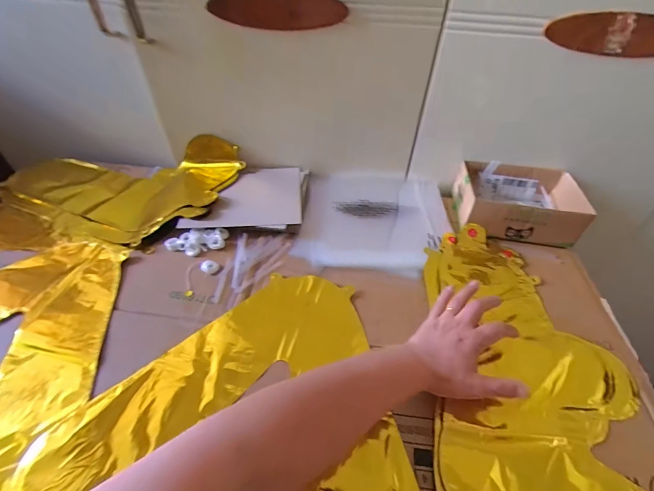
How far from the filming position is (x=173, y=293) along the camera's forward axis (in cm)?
46.6

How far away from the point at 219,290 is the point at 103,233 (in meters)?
0.262

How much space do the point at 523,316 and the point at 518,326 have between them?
0.067 feet

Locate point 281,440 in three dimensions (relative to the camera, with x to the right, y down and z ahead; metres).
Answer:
(-0.030, 0.128, 0.220)

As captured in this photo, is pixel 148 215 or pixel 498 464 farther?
pixel 148 215

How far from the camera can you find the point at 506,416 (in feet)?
1.196

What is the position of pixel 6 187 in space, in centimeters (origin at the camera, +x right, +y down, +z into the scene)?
(-65.2, -11.8, 67.8)

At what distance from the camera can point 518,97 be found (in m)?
0.634

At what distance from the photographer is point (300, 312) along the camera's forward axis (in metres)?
0.448

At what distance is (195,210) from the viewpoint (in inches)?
21.98

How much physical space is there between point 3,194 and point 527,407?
960 mm

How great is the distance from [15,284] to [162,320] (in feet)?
0.845

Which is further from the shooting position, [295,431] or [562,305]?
[562,305]

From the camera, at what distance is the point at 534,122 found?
2.069 feet

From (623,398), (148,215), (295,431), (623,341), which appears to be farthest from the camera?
(148,215)

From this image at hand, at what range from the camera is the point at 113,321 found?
1.424ft

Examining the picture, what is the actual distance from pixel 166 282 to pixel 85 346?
119 millimetres

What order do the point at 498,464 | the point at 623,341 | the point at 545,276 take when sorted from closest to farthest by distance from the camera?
the point at 498,464 → the point at 623,341 → the point at 545,276

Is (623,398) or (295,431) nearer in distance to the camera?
(295,431)

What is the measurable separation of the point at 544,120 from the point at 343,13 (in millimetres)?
420

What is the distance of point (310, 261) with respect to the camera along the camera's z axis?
507 mm

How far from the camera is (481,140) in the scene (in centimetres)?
67.3

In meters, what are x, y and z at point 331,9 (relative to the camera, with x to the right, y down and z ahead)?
(0.007, -0.330, 0.467)
